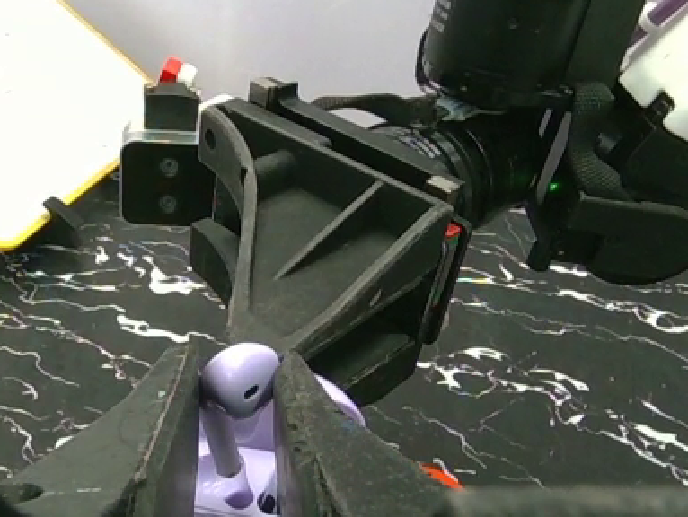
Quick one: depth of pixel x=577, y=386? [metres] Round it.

I'd estimate 0.47 metres.

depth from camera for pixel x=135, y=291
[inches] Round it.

19 inches from the camera.

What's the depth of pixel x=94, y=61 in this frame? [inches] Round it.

I'd estimate 25 inches.

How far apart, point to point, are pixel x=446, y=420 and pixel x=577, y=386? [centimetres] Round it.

Approximately 10 centimetres.

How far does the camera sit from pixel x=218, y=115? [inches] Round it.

Roughly 10 inches.

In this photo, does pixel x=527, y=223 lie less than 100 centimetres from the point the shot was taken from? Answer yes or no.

yes

